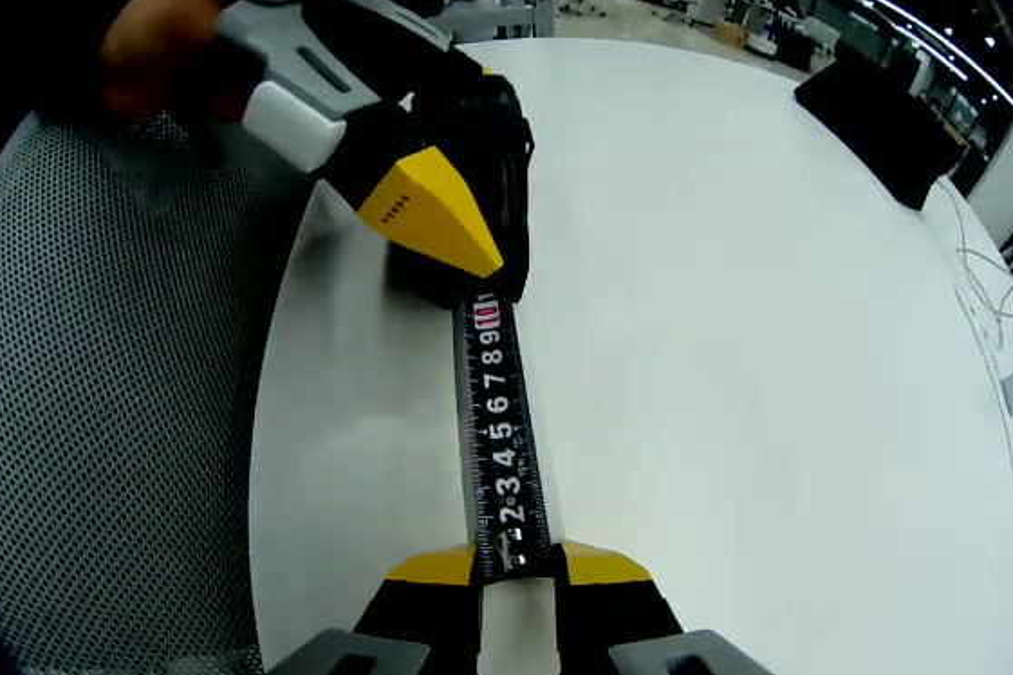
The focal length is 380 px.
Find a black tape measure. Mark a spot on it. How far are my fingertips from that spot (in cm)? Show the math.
Where the fingertips would meet: pixel (519, 541), depth: about 12.5 cm
Black tape measure: pixel (499, 446), depth: about 13.2 cm
Forward = object depth - fingertip depth = 13.2 - 12.5 = 0.7 cm
Right of the fingertips: about -0.7 cm
Down from the fingertips: about -3.4 cm
Straight-line distance = sqrt(forward^2 + right^2 + down^2) = sqrt(0.7^2 + (-0.7)^2 + (-3.4)^2) = 3.5 cm
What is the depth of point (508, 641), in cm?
11.1
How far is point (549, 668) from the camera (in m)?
0.106
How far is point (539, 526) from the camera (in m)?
0.119
